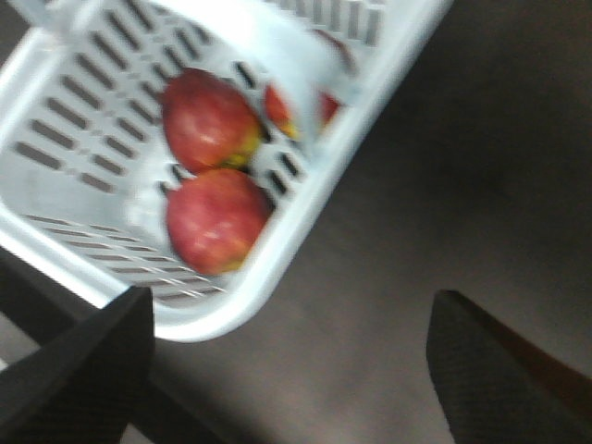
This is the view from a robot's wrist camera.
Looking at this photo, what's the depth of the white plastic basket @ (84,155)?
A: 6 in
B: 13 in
B
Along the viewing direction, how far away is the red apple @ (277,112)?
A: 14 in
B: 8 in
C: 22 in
A
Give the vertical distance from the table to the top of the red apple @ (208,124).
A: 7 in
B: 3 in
B
